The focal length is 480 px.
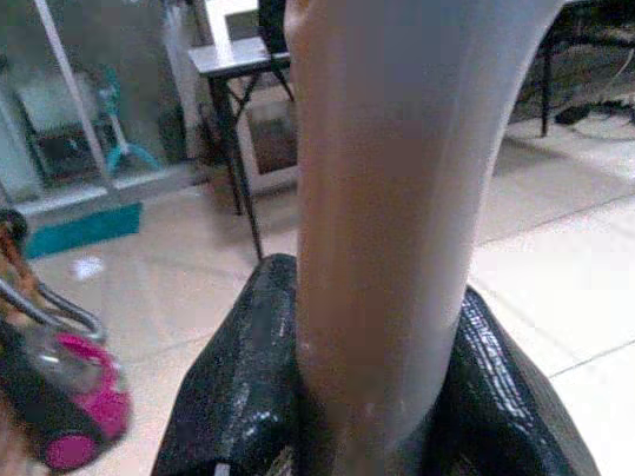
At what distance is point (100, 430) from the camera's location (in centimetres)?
98.1

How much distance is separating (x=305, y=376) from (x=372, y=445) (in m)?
0.01

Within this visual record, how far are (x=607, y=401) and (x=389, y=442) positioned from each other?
1081mm

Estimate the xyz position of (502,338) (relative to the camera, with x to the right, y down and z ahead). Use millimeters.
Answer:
(25, 14, 67)

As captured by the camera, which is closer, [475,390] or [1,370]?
[475,390]

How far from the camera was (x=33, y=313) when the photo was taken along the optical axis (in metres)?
1.06

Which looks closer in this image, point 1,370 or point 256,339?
point 256,339

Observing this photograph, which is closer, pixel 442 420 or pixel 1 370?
pixel 442 420

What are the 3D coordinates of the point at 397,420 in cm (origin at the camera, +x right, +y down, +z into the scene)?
(1.0, 2.3, 6.2)

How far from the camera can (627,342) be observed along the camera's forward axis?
1.06 metres

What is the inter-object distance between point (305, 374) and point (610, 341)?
3.996 feet

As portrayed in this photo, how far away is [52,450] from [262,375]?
1084 millimetres

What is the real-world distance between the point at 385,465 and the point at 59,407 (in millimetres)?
1039

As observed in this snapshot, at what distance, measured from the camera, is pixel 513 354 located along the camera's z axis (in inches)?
2.54

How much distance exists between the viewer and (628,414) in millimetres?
918

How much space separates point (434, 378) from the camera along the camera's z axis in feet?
0.20

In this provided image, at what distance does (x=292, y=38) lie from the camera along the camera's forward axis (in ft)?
0.20

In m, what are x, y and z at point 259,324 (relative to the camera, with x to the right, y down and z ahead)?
(-0.008, 0.011, 0.064)

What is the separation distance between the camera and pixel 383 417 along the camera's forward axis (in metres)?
0.06

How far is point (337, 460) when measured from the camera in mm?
66
